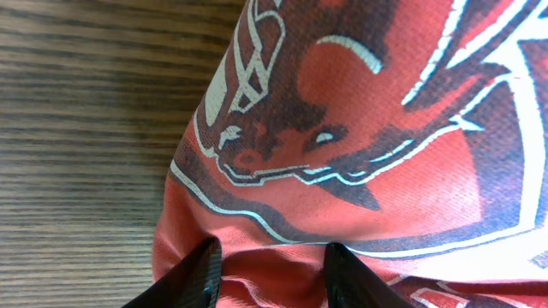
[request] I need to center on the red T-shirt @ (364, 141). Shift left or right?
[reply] Right
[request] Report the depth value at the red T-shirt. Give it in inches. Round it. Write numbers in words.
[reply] Three inches
